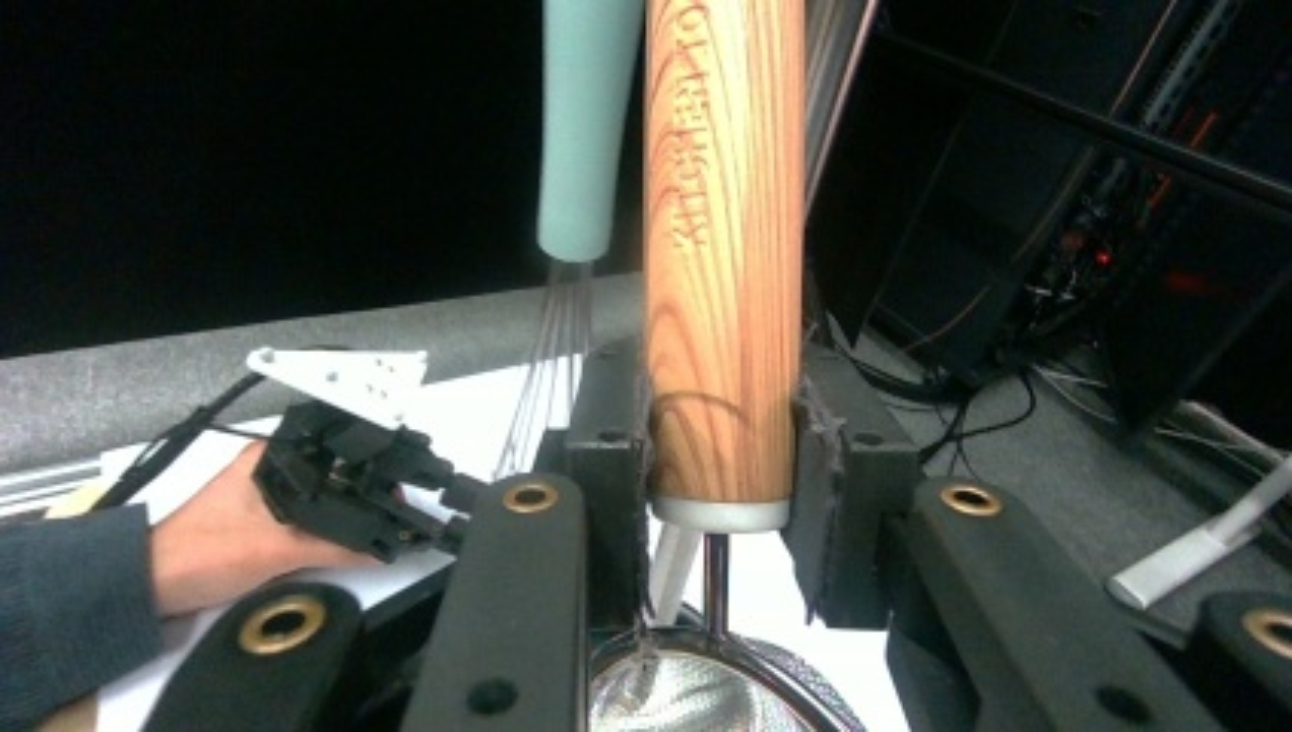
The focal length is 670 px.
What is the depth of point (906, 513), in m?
0.074
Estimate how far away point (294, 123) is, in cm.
115.3
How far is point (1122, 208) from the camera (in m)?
1.716
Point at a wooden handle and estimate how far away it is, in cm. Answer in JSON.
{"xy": [723, 44], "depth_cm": 8.6}
